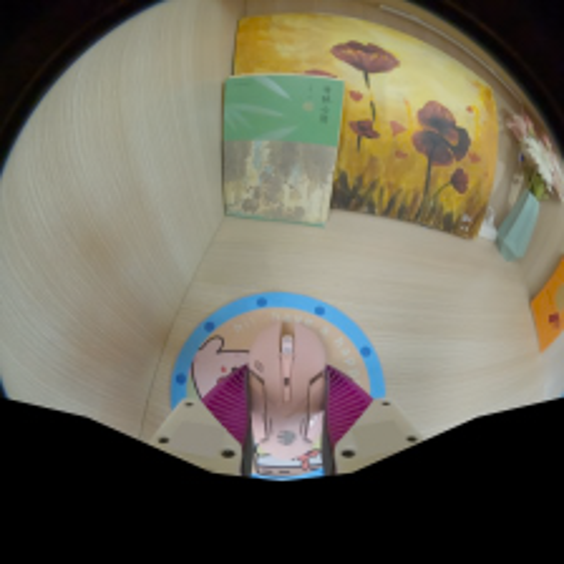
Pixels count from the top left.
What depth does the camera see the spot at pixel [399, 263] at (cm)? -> around 28.9cm
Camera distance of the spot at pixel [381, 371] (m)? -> around 0.198m
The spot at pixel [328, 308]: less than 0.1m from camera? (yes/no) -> no
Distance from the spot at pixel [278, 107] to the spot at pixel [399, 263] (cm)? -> around 28.0cm
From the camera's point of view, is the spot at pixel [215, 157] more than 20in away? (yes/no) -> no
